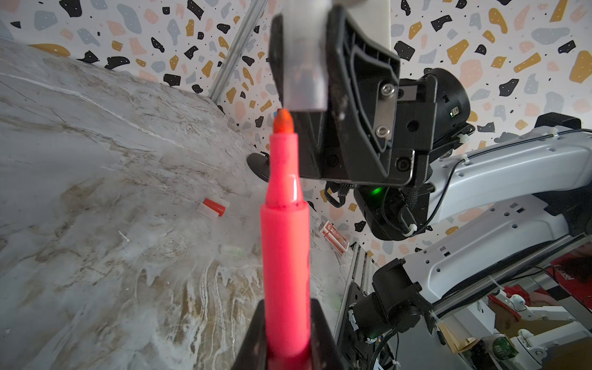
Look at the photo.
- How far away does the red-orange cap located at (214, 207) sit from the point where this was shot? Use a full sentence.
- Measured from the camera, the red-orange cap located at (214, 207) is 366 mm away.
- Ranking the point at (79, 136) and the point at (331, 96) by distance from the camera, which comes out farther? Use a full sentence.
- Depth comparison of the point at (79, 136) and the point at (331, 96): the farther is the point at (79, 136).
- Please report the distance between the lens and the point at (295, 23). Use a full sentence.
- The point at (295, 23) appears at a camera distance of 66 mm.
- Give an estimate of the distance between the red-orange cap located at (214, 207) and the bright pink pen located at (284, 244). Reply in plain English.
- Straight-line distance, the red-orange cap located at (214, 207) to the bright pink pen located at (284, 244): 339 mm.
- How far back from the lens is the bright pink pen located at (284, 244)? Use a full sentence.
- The bright pink pen located at (284, 244) sits 58 mm from the camera.
- From the camera, how far is the point at (396, 135)? Use a full sentence.
- Measured from the camera, the point at (396, 135) is 129 mm away.
